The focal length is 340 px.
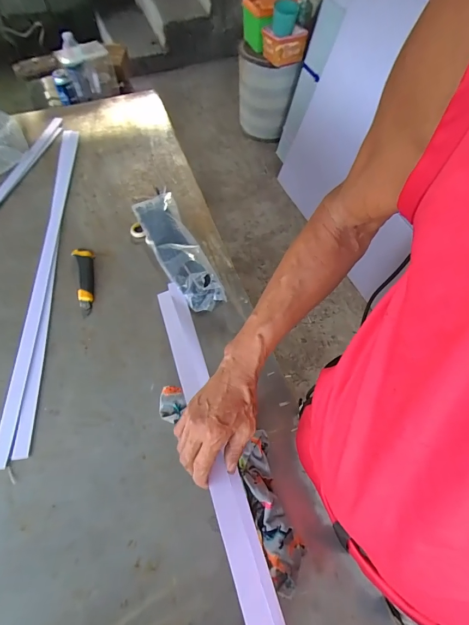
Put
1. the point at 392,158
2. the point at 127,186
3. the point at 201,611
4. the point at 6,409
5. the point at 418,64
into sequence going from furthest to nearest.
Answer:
1. the point at 127,186
2. the point at 6,409
3. the point at 201,611
4. the point at 392,158
5. the point at 418,64

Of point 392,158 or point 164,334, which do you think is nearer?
point 392,158

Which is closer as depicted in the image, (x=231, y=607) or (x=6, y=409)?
(x=231, y=607)

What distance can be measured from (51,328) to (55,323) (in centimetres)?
1.2

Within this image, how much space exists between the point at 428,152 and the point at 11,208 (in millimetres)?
947

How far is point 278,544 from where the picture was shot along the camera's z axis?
0.46 metres

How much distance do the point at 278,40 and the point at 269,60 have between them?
9.6 centimetres

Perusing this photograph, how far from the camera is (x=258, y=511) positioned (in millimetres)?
483

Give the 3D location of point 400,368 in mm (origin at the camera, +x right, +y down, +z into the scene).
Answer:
(120, 41, 248)

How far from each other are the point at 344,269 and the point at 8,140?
3.284ft

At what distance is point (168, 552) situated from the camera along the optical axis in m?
0.48

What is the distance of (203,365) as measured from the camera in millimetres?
588

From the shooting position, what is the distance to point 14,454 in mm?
550

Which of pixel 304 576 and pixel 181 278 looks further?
pixel 181 278

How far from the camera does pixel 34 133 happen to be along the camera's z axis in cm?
102.3

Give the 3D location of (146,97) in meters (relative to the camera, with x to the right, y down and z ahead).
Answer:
(-0.268, -0.657, 1.044)

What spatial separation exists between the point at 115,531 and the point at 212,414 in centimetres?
26.7

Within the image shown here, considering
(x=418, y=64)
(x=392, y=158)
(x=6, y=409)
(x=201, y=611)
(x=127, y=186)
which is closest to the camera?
(x=418, y=64)

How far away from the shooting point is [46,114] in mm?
1012

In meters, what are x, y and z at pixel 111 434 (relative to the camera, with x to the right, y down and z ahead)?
(-0.200, 0.199, 0.555)

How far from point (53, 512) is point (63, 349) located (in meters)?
0.27

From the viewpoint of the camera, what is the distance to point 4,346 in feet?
2.13

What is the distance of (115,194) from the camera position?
2.821ft
